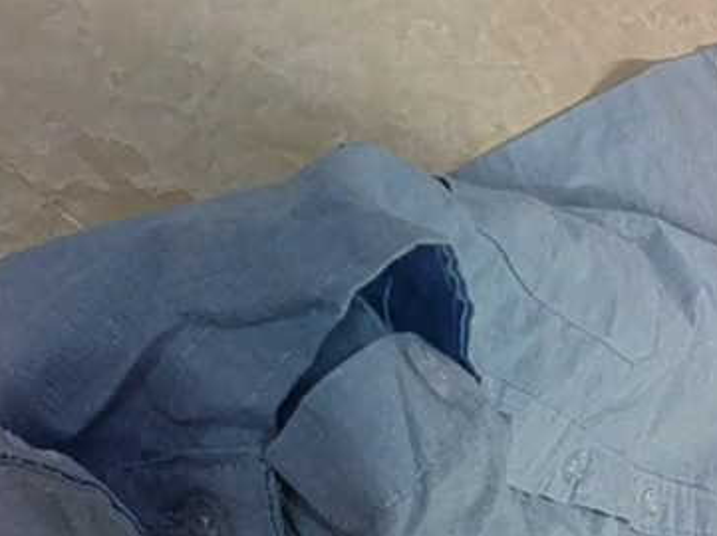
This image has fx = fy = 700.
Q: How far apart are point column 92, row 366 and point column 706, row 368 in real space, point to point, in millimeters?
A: 292 mm.
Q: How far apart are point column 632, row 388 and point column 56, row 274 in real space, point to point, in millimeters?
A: 247 mm.
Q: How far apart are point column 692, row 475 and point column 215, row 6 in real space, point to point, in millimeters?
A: 318 mm.
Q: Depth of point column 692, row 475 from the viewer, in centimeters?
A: 32.5 cm.
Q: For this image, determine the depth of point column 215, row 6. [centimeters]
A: 26.5 cm.
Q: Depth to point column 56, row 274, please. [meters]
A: 0.167 m.
